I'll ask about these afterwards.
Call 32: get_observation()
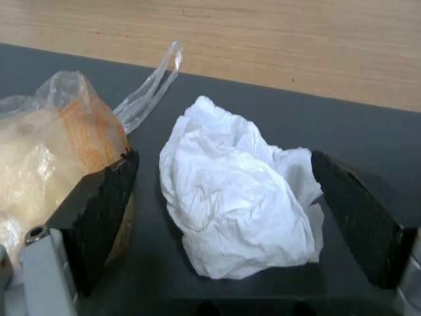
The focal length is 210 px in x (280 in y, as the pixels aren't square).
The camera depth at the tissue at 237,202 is 10 centimetres.
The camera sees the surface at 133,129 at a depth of 17 centimetres.
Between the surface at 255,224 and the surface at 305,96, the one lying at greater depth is the surface at 305,96.
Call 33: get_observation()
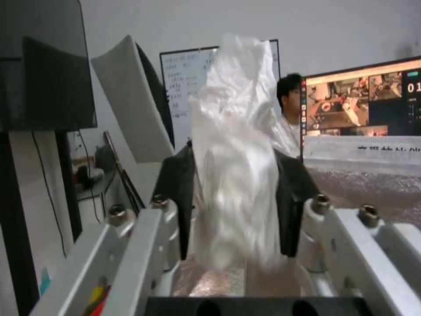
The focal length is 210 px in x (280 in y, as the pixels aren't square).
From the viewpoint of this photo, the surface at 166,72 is 262 centimetres away.
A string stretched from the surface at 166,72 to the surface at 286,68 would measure 163 centimetres.
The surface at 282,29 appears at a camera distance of 284 centimetres.
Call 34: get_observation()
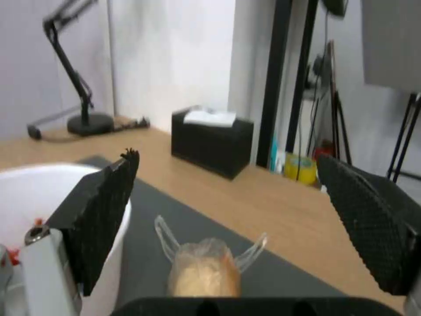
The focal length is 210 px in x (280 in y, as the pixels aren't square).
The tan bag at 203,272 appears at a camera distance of 25 centimetres.
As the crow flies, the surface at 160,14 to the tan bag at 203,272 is 67 centimetres.
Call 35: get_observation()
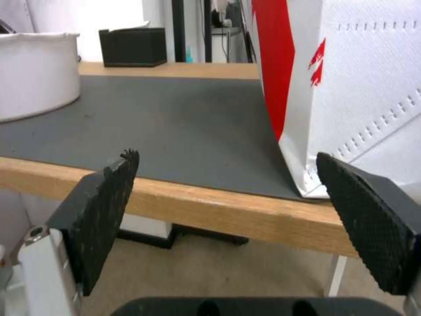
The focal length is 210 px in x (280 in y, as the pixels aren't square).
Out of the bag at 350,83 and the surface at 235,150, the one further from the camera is the surface at 235,150.
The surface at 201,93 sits 47 centimetres from the camera.
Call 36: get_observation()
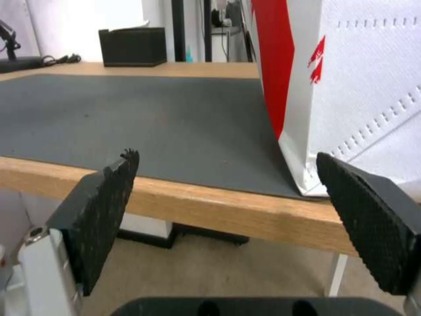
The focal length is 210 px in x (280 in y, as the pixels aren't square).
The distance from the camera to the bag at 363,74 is 15 centimetres.
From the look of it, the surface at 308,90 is 16 centimetres from the camera.
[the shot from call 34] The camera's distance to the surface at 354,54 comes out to 213 centimetres.
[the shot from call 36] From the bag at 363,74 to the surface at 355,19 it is 3 centimetres.
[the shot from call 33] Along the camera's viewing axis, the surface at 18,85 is 63 centimetres out.
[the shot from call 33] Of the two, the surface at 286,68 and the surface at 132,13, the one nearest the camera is the surface at 132,13.
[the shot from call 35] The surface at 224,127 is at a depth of 33 centimetres.
